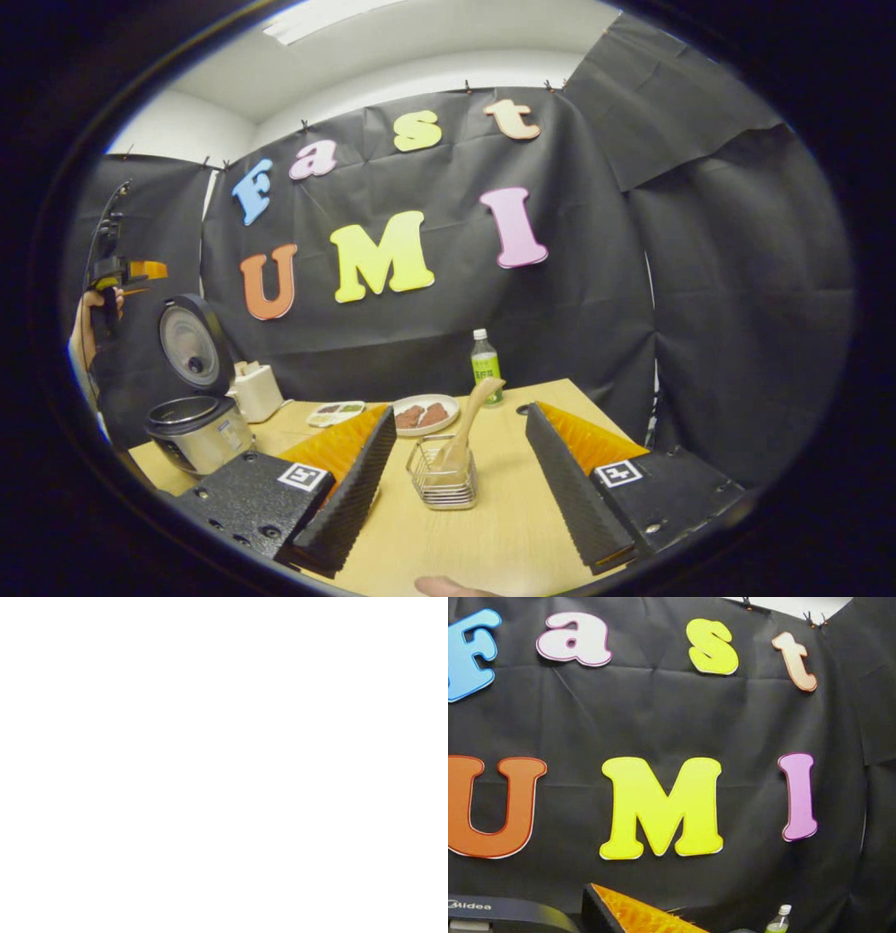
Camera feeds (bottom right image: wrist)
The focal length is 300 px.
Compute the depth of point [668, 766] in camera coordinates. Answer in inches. ~29.7 in.
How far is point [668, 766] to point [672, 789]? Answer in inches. ~2.6 in.
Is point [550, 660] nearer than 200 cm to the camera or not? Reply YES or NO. YES.
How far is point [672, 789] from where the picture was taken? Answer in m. ~0.742 m.
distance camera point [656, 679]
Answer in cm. ~79.4 cm.
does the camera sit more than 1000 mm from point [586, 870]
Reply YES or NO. NO.
